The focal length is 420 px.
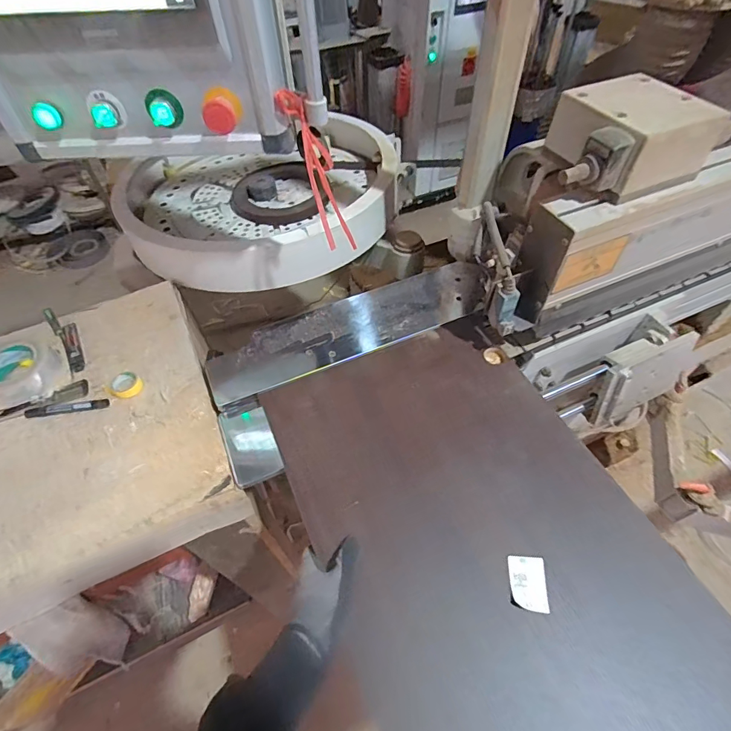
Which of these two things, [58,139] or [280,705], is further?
[58,139]

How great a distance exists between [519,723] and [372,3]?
8.916ft

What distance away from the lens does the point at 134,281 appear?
1.000 meters

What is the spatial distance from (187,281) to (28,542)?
0.523 metres

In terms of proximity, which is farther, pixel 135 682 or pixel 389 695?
pixel 135 682

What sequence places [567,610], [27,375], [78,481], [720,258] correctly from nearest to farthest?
[567,610]
[78,481]
[27,375]
[720,258]

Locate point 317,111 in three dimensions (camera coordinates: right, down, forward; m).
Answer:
(-0.061, -0.324, 0.541)

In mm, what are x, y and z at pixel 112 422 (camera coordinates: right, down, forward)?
(-403, 91, 676)

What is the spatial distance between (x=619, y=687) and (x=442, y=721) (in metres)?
0.193

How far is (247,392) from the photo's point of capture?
987 mm

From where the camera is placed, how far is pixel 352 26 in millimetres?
1778

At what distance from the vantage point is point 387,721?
1.419ft

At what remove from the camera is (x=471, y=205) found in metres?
0.779

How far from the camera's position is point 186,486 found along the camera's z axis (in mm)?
615

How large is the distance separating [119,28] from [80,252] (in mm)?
2290

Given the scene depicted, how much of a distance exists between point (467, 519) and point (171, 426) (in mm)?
467

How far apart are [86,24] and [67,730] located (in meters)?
1.693

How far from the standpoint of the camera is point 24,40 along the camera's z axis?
1.515 feet

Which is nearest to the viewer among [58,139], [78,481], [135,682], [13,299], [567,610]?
[567,610]

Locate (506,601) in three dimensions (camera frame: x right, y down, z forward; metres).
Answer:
(0.165, 0.275, 0.496)

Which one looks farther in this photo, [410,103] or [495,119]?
[410,103]

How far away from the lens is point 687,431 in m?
1.781

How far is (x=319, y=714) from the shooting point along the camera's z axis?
1.178m
